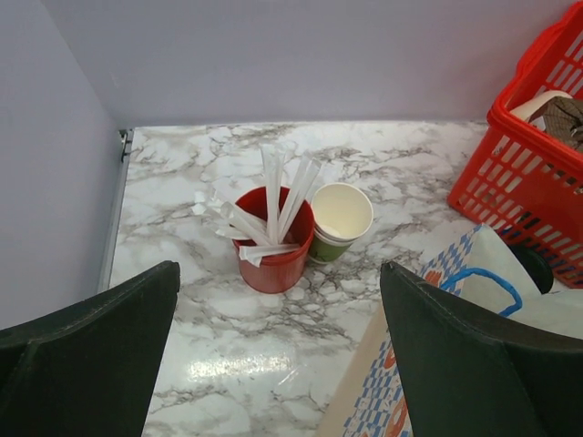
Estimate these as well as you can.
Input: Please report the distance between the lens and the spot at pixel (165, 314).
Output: 5.2 in
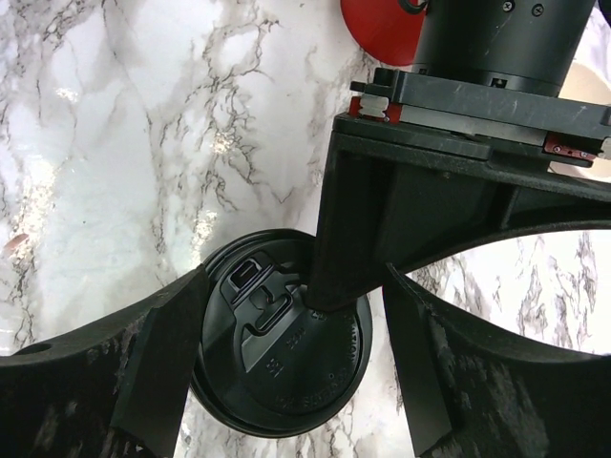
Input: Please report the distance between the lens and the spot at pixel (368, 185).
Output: 5.4 in
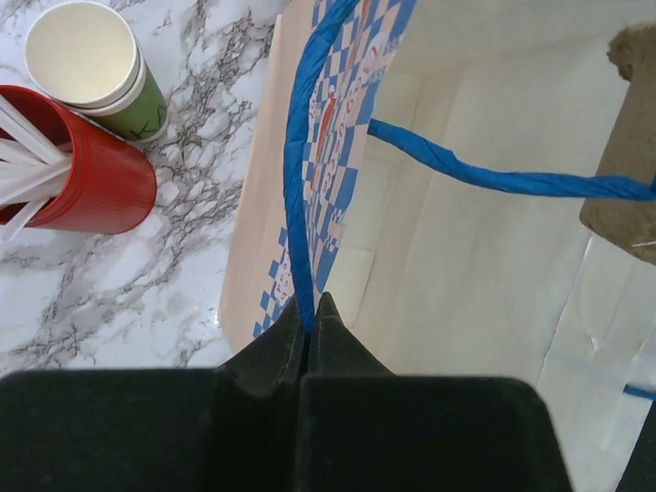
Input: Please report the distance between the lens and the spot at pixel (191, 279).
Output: 17.8 in
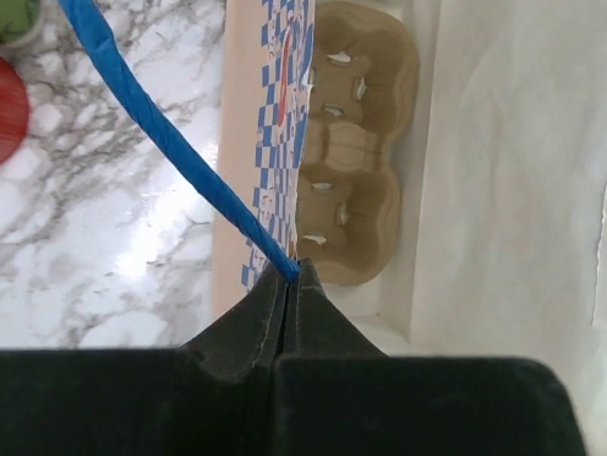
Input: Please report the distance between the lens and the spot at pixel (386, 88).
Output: 15.1 in
